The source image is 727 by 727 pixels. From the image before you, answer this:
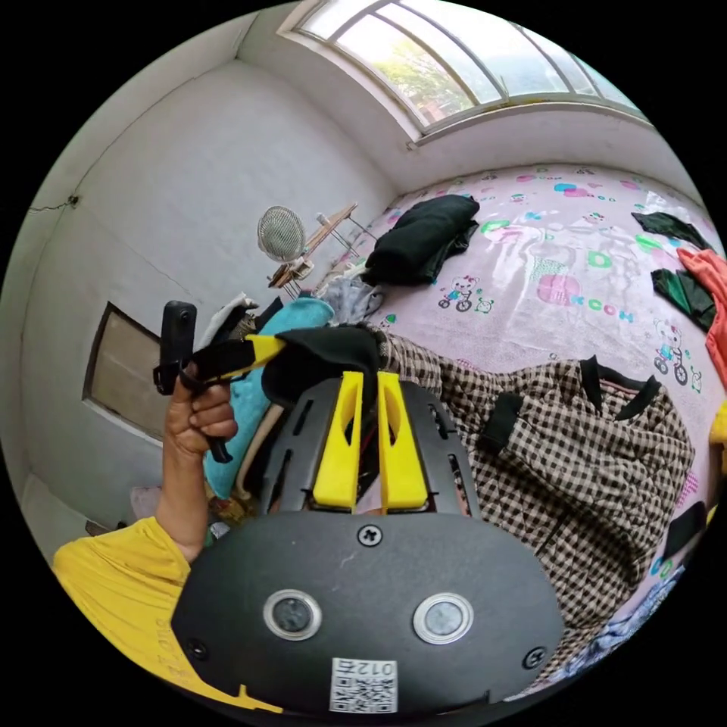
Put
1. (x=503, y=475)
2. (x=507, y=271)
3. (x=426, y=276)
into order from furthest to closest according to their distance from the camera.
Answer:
(x=426, y=276)
(x=507, y=271)
(x=503, y=475)

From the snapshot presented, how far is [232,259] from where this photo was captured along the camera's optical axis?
1.27m

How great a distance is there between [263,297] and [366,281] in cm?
94.9

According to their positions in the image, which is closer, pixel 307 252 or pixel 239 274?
pixel 307 252

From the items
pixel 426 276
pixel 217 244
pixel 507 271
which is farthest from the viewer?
pixel 217 244

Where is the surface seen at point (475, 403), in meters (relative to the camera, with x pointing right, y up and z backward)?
(0.232, -0.067, -0.399)

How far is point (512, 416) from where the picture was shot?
0.34 metres

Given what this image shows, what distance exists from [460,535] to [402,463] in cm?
3.1

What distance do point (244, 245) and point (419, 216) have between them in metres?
1.24

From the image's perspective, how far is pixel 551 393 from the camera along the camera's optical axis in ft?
1.09

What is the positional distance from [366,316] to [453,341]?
46.0 centimetres

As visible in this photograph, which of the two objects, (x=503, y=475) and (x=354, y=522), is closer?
(x=354, y=522)

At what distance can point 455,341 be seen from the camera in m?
0.60

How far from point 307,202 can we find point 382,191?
0.80 metres

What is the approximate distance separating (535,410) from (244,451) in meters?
0.58

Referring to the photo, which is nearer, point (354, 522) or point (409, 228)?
point (354, 522)

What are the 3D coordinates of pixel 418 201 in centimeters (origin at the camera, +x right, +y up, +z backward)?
(46.7, 139.6, -140.4)

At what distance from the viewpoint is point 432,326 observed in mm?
685

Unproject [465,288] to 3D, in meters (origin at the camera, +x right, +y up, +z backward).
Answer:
(0.363, 0.285, -0.667)

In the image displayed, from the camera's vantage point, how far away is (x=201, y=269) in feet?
3.87

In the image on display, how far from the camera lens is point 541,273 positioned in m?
0.49

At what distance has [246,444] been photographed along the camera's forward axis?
0.38m

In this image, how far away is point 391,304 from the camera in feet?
2.90
